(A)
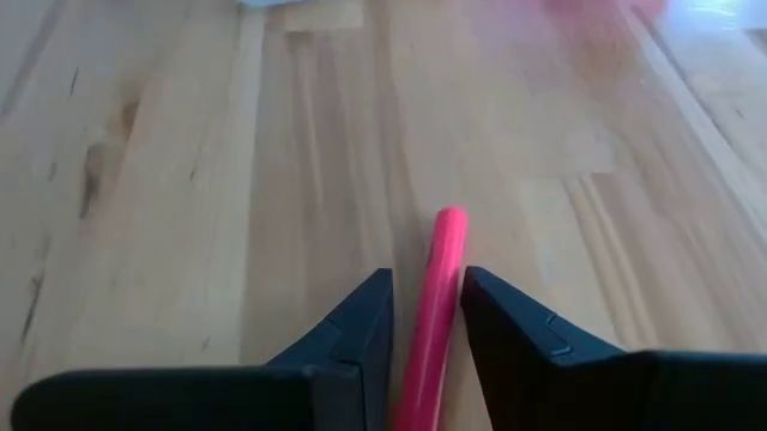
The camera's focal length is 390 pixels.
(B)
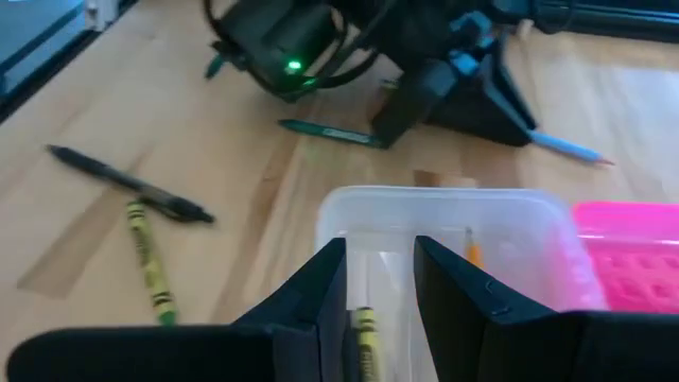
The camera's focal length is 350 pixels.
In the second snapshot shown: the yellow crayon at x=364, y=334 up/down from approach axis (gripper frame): Down 7.1cm
